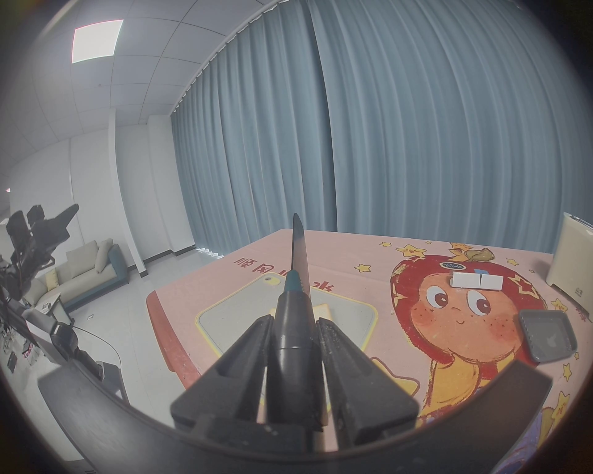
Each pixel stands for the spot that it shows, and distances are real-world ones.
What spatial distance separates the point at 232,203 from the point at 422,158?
70.37 inches

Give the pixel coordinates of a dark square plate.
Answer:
(546, 333)

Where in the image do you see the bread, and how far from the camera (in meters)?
(321,311), 0.226 meters

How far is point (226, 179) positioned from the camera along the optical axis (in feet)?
5.528

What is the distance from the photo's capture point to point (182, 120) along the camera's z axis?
1.932 m

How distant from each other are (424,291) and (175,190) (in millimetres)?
3612

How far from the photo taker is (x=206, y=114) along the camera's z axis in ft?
5.093

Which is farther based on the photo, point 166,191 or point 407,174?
point 166,191

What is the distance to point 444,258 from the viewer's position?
0.311 m

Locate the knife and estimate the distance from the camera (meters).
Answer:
(298, 259), 0.131 meters

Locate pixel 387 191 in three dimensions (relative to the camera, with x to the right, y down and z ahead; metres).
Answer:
(0.557, -0.283, 0.889)

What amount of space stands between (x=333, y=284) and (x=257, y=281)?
6.54 inches

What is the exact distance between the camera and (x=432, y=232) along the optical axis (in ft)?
2.524

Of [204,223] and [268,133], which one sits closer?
[268,133]

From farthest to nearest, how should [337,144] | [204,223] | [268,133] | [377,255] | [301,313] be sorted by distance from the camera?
[204,223]
[268,133]
[337,144]
[377,255]
[301,313]

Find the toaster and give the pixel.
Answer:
(574, 255)

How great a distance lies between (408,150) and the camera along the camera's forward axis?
71.3cm

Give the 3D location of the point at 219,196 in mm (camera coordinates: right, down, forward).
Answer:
(-974, -514, 1873)

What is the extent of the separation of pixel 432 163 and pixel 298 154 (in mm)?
855

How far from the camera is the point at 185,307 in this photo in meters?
0.271

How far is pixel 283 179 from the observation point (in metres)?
1.263

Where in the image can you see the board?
(241, 309)
